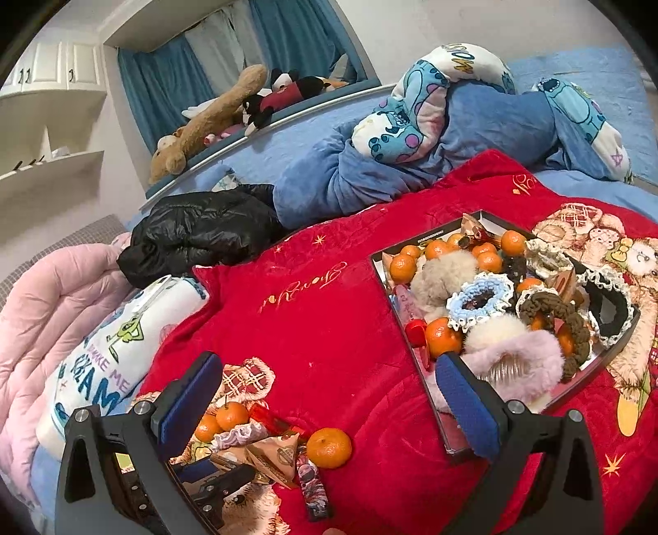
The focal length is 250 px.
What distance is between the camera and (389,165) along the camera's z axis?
0.653 metres

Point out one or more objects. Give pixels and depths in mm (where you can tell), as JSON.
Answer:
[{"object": "cartoon pillow", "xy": [411, 119], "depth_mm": 584}, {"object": "black jacket", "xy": [198, 235], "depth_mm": 707}, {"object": "pink quilt", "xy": [45, 305]}, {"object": "white printed pillow", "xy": [111, 350]}]

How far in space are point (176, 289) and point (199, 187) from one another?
36.64 inches

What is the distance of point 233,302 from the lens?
1.805 ft

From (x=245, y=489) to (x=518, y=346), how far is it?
255mm

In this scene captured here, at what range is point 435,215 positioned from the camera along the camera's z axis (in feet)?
1.567

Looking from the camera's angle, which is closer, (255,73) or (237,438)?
(237,438)

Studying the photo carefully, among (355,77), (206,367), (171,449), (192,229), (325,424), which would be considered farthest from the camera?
(355,77)

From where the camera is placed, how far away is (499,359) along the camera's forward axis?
0.413 ft

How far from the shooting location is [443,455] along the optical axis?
0.466 ft

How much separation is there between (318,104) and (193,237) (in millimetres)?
877

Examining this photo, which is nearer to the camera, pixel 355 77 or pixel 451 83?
pixel 451 83

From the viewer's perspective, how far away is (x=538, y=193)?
0.359 meters

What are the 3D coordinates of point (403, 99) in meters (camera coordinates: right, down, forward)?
(0.240, -0.570, 0.630)

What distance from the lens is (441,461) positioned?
13.9 cm

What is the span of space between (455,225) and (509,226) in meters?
0.097

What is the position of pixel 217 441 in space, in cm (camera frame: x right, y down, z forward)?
(-9.7, 14.2, 17.5)

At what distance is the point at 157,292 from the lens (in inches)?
22.71
